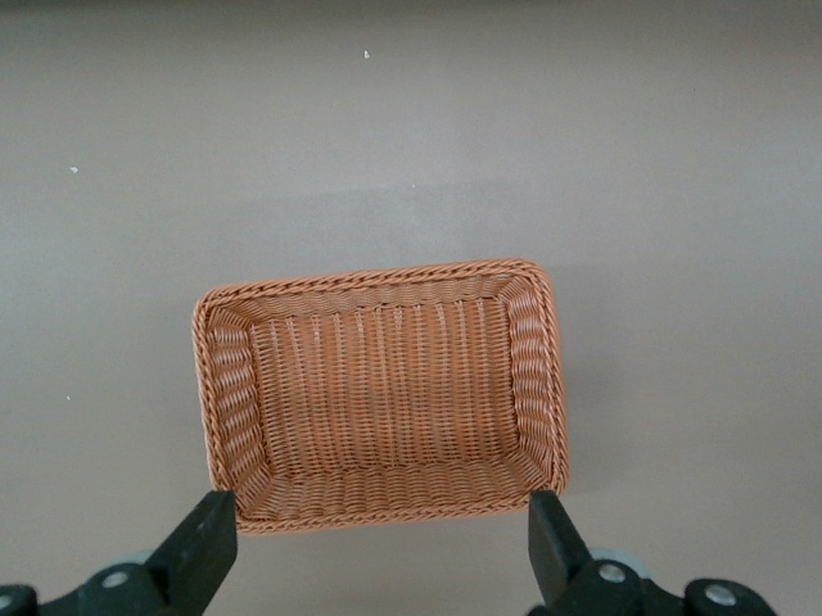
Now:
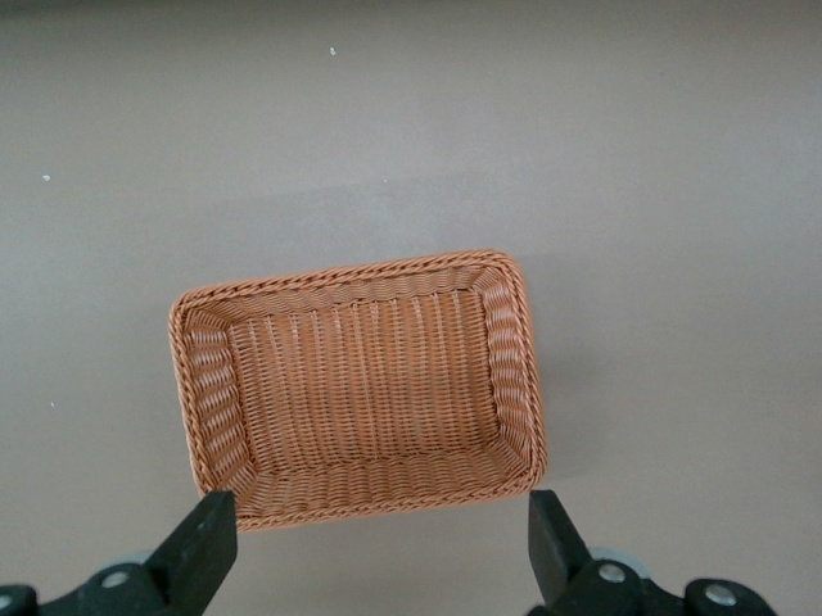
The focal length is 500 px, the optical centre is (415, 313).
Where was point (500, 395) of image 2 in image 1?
[521, 406]
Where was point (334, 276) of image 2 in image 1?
[361, 279]
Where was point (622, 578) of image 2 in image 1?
on the gripper
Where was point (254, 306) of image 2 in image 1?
[278, 306]
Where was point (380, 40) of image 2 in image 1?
[414, 45]
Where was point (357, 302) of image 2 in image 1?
[381, 306]
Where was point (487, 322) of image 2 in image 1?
[511, 332]
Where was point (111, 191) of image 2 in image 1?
[138, 186]
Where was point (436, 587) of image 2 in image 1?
[448, 599]
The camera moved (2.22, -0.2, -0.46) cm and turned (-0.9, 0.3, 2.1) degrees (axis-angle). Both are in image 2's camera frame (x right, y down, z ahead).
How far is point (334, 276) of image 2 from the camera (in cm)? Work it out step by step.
Same point in image 1: (361, 279)
Lens distortion: small
Without the rotation = (361, 279) rotated by (0.9, -0.3, -2.1) degrees = (357, 273)
Disparity in x = 357 − 334 = 23 px
Pixels from centre = 357 − 415 = -58 px
Depth = (focal length × move right − pixels from centre × move ahead) ÷ disparity = (500 × 2.22 − (-58) × (-0.46)) ÷ 23 = (1110 − 26.68) ÷ 23 = 1083.32 ÷ 23 = 47.1 cm
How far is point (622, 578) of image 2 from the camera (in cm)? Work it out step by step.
Same point in image 1: it moves with the camera, so can't triangulate
Depth by eye ≈ 10.1 cm
